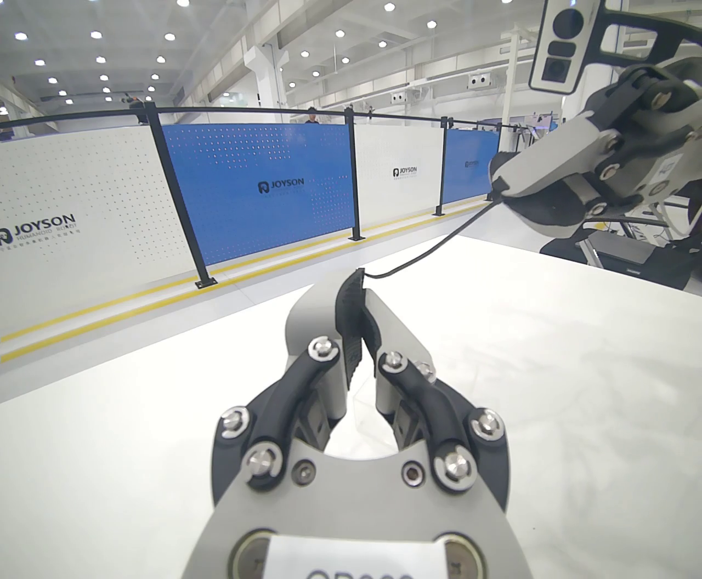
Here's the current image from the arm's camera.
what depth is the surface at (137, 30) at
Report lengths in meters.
3.56m.
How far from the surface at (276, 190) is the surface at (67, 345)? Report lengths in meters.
1.69m.
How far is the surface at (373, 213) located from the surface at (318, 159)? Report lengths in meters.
0.86m.
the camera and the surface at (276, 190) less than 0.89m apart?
No.
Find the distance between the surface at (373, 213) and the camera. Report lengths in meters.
2.90m.
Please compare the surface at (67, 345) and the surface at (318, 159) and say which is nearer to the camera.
The surface at (67, 345).
